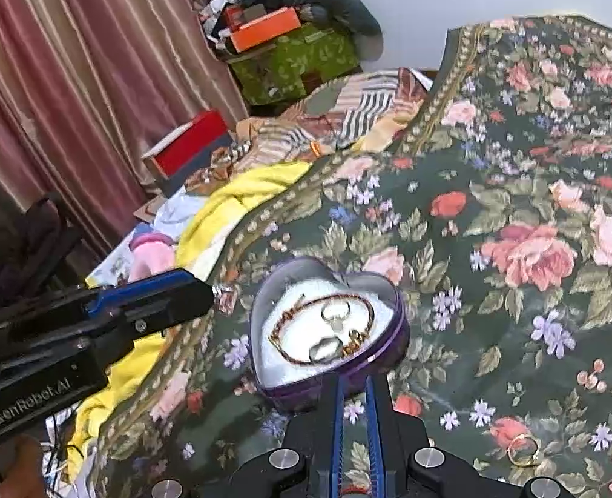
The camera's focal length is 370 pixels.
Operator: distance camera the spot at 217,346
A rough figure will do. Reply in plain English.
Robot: 27 cm, roughly.
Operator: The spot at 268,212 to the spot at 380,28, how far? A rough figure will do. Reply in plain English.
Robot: approx 153 cm
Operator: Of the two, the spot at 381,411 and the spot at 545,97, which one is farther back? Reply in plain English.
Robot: The spot at 545,97, by depth.
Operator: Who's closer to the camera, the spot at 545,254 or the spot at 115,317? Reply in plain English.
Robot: The spot at 115,317, by the look of it.
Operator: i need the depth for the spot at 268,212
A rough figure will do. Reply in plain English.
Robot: Looks like 38 cm.
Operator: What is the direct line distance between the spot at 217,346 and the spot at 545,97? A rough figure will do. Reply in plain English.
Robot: Close to 57 cm.
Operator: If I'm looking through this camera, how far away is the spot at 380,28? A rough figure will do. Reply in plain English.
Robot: It's roughly 149 cm from the lens.
